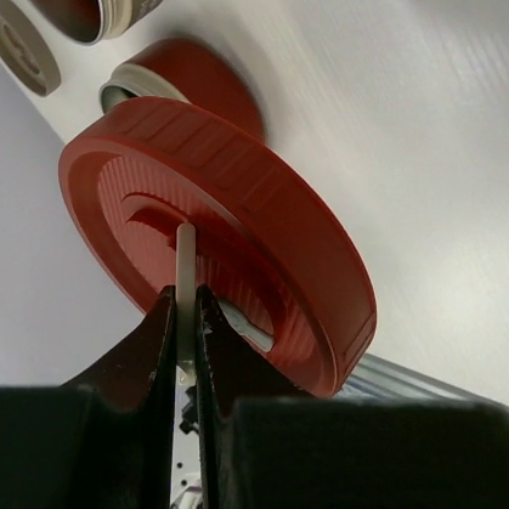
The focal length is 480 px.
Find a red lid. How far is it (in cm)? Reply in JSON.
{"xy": [159, 163], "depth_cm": 11.2}
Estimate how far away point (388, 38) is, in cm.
19.8
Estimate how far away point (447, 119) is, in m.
0.204
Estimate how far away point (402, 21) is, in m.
0.188
